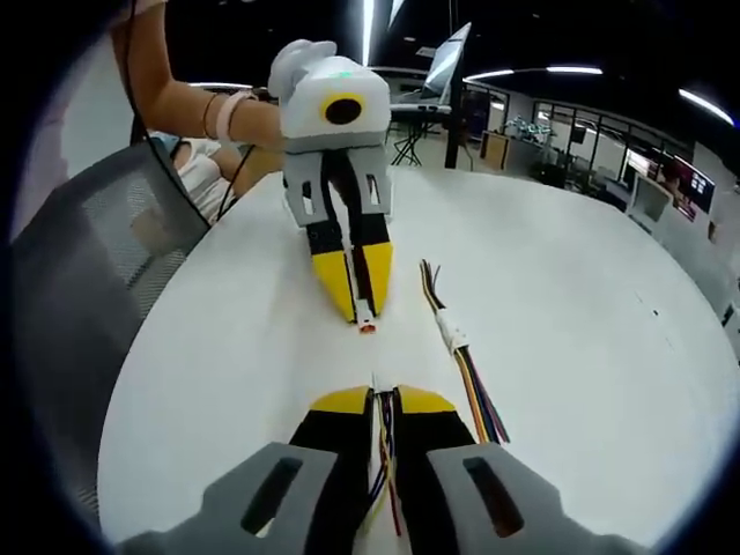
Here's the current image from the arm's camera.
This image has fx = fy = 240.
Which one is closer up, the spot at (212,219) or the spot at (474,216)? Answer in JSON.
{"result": "spot at (474,216)"}
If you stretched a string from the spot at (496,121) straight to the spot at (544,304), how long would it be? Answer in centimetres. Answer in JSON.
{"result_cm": 622.4}
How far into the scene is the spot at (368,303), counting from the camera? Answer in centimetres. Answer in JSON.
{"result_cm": 17.2}
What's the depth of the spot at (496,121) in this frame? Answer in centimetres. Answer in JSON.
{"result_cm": 435.5}
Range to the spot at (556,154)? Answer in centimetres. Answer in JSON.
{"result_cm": 352.4}
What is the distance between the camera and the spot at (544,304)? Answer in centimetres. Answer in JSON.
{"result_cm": 18.4}
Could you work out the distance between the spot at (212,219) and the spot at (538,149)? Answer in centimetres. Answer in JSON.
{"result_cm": 543.4}
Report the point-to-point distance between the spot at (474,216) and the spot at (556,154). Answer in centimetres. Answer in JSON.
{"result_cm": 542.8}
